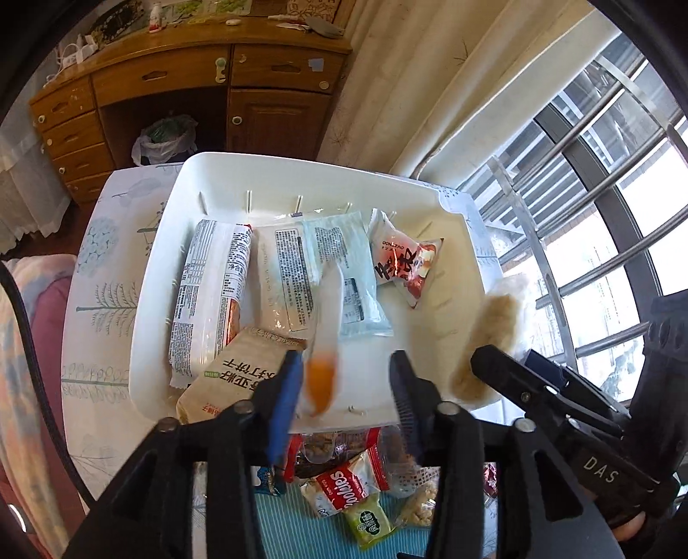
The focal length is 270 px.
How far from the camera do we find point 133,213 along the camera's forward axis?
0.836ft

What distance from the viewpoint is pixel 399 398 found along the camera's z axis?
98 millimetres

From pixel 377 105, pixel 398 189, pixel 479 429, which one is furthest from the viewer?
pixel 377 105

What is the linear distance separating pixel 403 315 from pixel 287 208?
0.625ft

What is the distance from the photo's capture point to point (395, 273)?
278mm

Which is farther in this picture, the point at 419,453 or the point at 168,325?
the point at 168,325

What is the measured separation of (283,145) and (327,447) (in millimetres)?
952

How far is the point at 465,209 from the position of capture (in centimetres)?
44.0

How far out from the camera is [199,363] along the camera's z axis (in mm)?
191

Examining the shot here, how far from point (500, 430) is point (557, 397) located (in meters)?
0.047

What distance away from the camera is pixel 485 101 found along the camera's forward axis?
24.3cm

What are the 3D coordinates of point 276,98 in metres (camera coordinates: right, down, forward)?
(-0.209, -0.612, 0.657)

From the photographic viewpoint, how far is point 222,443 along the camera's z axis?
0.060 m

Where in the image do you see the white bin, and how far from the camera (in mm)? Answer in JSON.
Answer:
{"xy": [155, 275], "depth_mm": 173}

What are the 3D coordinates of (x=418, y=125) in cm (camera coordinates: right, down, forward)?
(12.1, -26.4, 34.8)

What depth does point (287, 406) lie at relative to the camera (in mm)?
88

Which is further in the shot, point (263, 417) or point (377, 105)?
point (377, 105)

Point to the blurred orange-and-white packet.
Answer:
(325, 336)

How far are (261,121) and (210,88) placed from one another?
22.4cm
